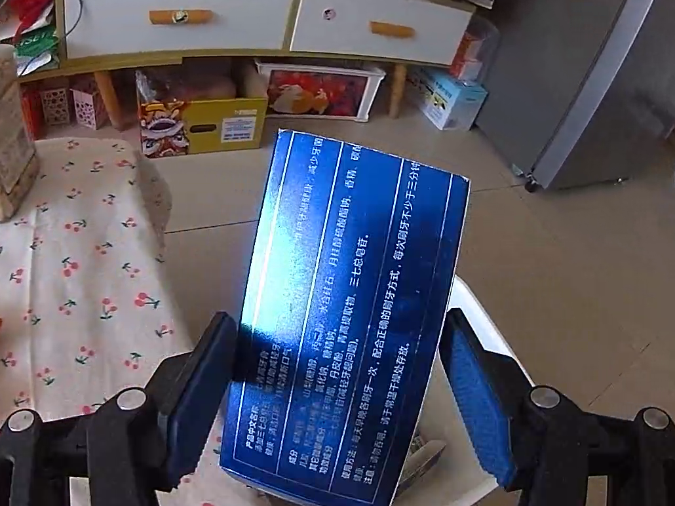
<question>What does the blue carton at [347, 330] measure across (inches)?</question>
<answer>roughly 2.2 inches</answer>
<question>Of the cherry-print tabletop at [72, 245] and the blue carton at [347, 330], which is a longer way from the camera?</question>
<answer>the cherry-print tabletop</answer>
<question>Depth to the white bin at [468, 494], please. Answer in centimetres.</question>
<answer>roughly 25.3 centimetres</answer>
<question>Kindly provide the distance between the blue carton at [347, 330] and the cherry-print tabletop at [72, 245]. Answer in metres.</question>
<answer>roughly 0.261 metres</answer>
